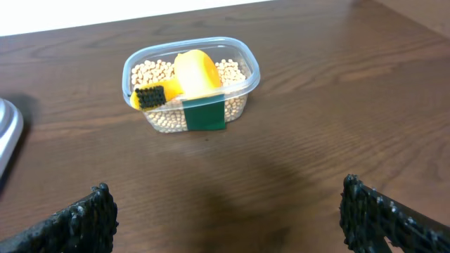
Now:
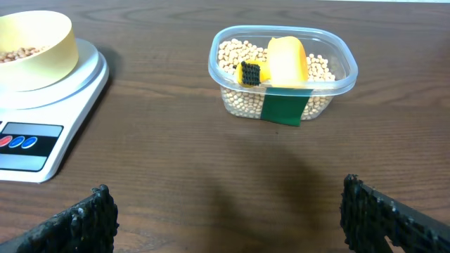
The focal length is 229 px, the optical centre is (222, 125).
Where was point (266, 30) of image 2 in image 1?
[175, 46]
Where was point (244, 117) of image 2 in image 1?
[173, 132]
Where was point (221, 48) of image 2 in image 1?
[133, 73]
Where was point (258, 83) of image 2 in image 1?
[163, 102]
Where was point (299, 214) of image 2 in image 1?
[236, 210]
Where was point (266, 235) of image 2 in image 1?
[209, 239]
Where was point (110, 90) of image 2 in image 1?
[28, 138]
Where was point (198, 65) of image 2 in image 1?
[122, 91]
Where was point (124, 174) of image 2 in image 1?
hidden
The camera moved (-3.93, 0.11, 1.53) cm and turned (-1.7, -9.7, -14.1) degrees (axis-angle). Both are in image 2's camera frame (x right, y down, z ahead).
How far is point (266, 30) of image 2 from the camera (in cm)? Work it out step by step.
In image 1: (175, 46)
Lens distortion: small
Corrected for the turn = (175, 46) rotated by (1.7, 9.7, 14.1) degrees = (235, 35)
Shift in x = 235 - 266 = -31 px
Pixels from centre = 235 - 222 = 13 px
Depth = (focal length * move right - pixels from centre * move ahead) / shift = (229 * (-3.93) - 13 * 1.53) / (-31) = (-899.97 - 19.89) / (-31) = -919.86 / (-31) = 29.7 cm
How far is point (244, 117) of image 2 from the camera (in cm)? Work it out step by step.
In image 1: (173, 132)
Lens distortion: small
Corrected for the turn = (173, 132) rotated by (1.7, 9.7, 14.1) degrees = (213, 118)
Shift in x = 213 - 244 = -31 px
Pixels from centre = 213 - 222 = -9 px
Depth = (focal length * move right - pixels from centre * move ahead) / shift = (229 * (-3.93) - (-9) * 1.53) / (-31) = (-899.97 - (-13.77)) / (-31) = -886.2 / (-31) = 28.6 cm
